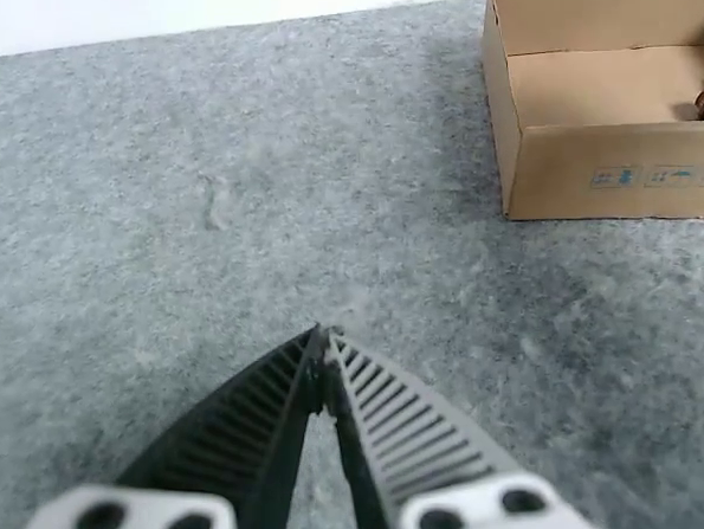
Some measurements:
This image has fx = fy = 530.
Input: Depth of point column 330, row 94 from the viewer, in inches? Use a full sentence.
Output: The distance between the lens and point column 330, row 94 is 13.4 inches.
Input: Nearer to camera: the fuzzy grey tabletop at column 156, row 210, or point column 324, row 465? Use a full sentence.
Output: Measured from the camera, the closer of the fuzzy grey tabletop at column 156, row 210 and point column 324, row 465 is point column 324, row 465.
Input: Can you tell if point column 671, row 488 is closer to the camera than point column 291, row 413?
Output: no
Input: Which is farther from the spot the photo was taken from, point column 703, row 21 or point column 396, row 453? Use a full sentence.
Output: Given point column 703, row 21 and point column 396, row 453, the farther one from the lens is point column 703, row 21.
